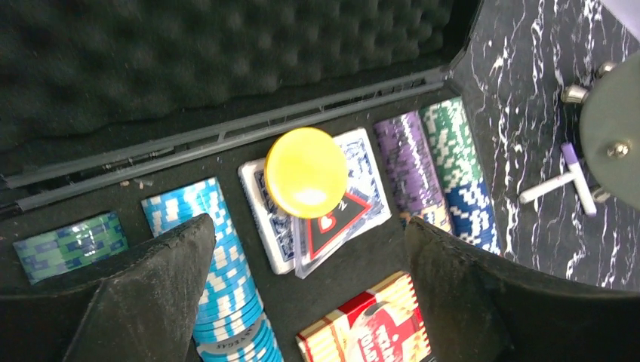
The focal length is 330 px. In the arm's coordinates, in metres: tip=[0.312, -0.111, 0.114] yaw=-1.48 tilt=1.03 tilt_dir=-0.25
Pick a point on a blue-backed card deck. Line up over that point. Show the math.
Blue-backed card deck: at (272, 218)
Going straight down, the gripper lands at: (273, 219)
Offset right in the picture ≈ -0.001 m
Offset up in the picture ≈ 0.000 m
Picture right, in the arm's axes = (cos(yaw), sin(yaw)) = (cos(-1.48), sin(-1.48)) = (0.091, -0.996)
Picture up, in the arm's axes = (-sin(yaw), cos(yaw)) = (0.996, 0.091)
Move = offset right × picture right + offset up × picture up = -0.001 × (0.091, -0.996) + 0.000 × (0.996, 0.091) = (0.000, 0.001) m
Target = tip + move = (0.312, -0.111) + (0.000, 0.001) = (0.312, -0.110) m
Length of the move = √(0.000² + 0.001²) = 0.001 m
Lined up already (within 0.02 m)? 0.001 < 0.02, so yes
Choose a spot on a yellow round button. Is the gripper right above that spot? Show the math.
Yellow round button: at (305, 165)
Going straight down, the gripper lands at: (273, 219)
Offset right in the picture ≈ 0.011 m
Offset up in the picture ≈ 0.029 m
Picture right, in the arm's axes = (cos(yaw), sin(yaw)) = (cos(-1.48), sin(-1.48)) = (0.091, -0.996)
Picture up, in the arm's axes = (-sin(yaw), cos(yaw)) = (0.996, 0.091)
Move = offset right × picture right + offset up × picture up = 0.011 × (0.091, -0.996) + 0.029 × (0.996, 0.091) = (0.030, -0.008) m
Target = tip + move = (0.312, -0.111) + (0.030, -0.008) = (0.342, -0.119) m
Length of the move = √(0.030² + (-0.008)²) = 0.031 m
Lined up (within 0.02 m)? 0.031 ≥ 0.02, so no
